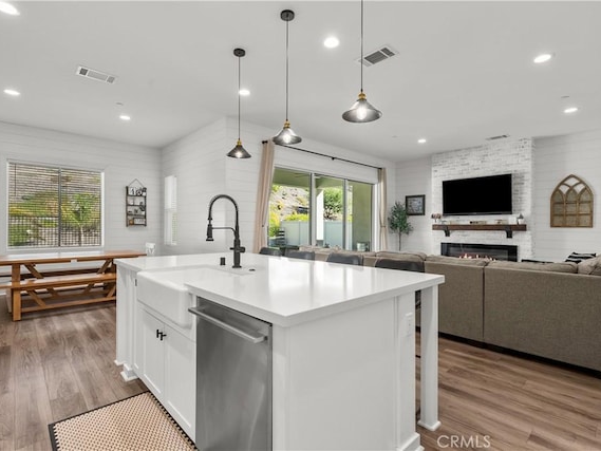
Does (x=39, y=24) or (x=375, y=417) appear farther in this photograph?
(x=39, y=24)

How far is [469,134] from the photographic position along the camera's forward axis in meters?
6.13

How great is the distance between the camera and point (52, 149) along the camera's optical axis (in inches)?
225

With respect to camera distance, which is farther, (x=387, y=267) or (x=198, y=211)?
(x=198, y=211)

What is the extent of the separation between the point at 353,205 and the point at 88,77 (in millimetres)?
5650

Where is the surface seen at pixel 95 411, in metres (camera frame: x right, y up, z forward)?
(-1.31, -1.19, 2.05)

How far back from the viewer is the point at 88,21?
272 centimetres

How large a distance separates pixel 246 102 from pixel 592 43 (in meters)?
3.80

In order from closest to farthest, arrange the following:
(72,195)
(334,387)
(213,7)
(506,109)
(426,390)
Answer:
(334,387)
(426,390)
(213,7)
(506,109)
(72,195)

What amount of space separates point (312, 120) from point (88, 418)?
15.3 feet

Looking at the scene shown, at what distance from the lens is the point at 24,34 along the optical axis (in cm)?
288

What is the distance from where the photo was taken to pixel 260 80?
12.5 ft

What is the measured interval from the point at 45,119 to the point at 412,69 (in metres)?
5.58

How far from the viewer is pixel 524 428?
6.11 ft

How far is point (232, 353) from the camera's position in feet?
4.34

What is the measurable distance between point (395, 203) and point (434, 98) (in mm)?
4472

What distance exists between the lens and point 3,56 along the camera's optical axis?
324 centimetres

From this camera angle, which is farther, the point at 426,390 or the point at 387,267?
the point at 387,267

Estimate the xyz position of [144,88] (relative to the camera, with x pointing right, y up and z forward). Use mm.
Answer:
(-1966, 1728, 4018)

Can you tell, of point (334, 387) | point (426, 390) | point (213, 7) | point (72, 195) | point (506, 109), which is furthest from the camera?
point (72, 195)

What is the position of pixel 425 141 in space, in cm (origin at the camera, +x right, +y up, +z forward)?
(257, 174, 661)

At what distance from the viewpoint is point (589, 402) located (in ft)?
6.96

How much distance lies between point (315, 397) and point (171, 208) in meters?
6.22
